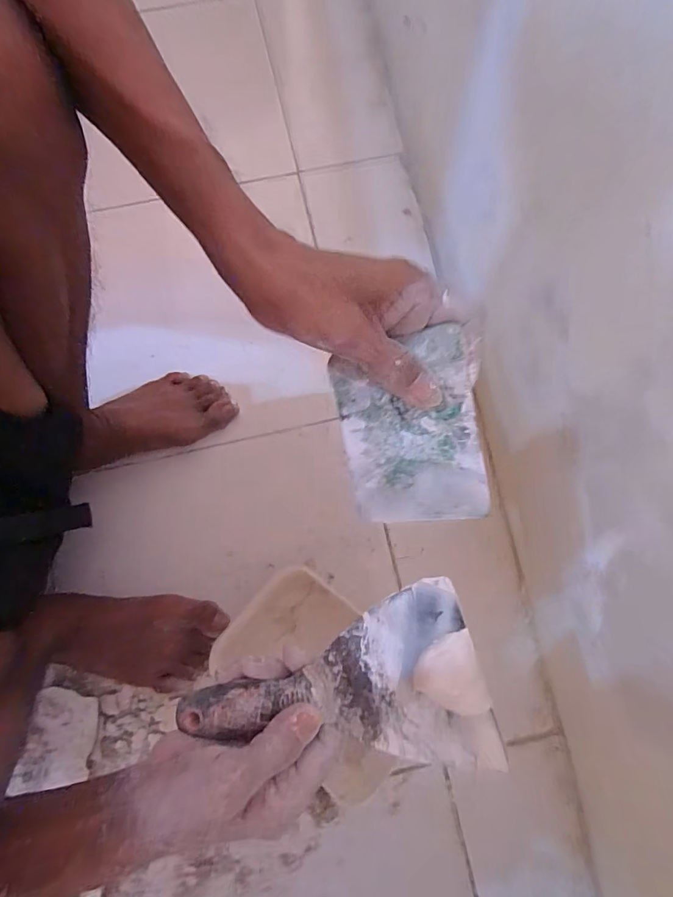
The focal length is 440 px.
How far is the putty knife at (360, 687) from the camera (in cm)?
25.7
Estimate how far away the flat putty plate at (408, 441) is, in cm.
25.2
